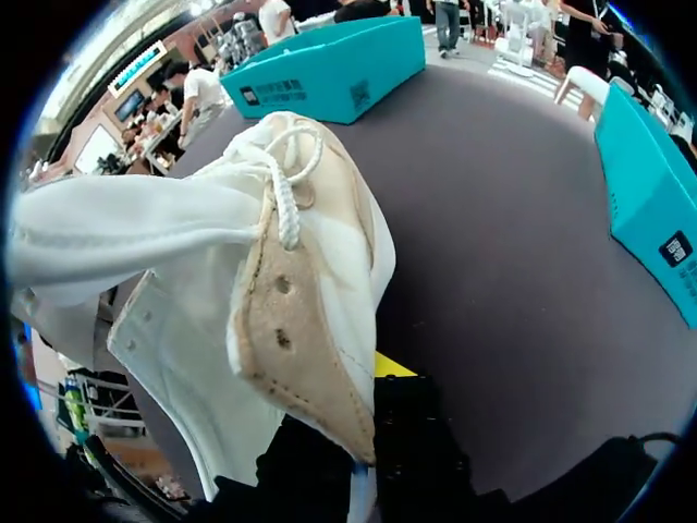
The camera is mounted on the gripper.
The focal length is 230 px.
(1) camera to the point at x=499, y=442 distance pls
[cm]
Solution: I'd estimate 12.7 cm.
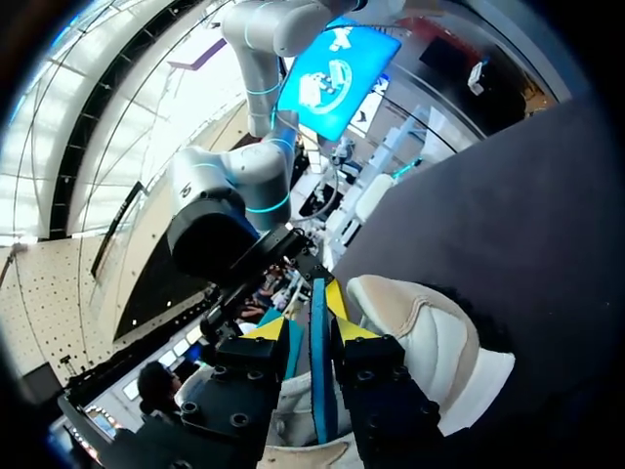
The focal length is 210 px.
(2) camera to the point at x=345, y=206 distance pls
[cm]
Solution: I'd estimate 203.7 cm.
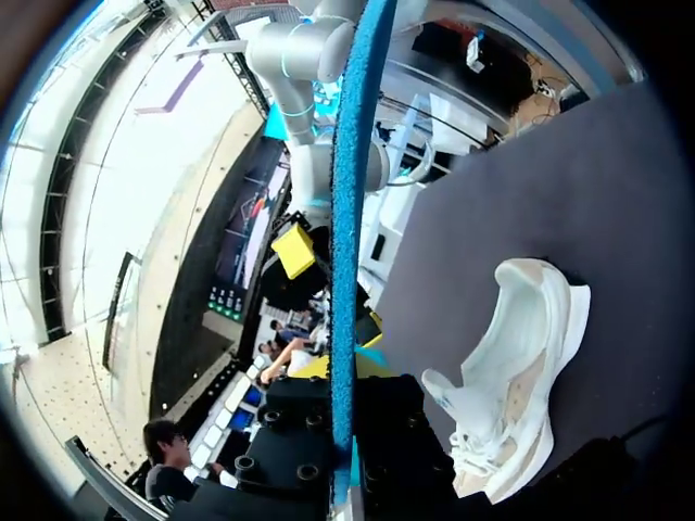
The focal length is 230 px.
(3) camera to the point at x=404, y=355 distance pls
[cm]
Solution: I'd estimate 56.2 cm.
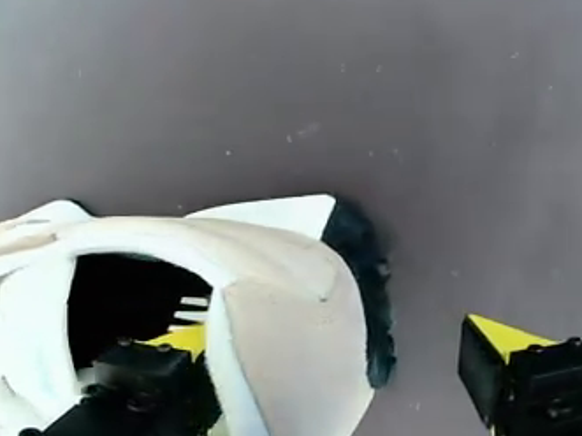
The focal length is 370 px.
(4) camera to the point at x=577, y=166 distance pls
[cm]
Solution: I'd estimate 15.1 cm.
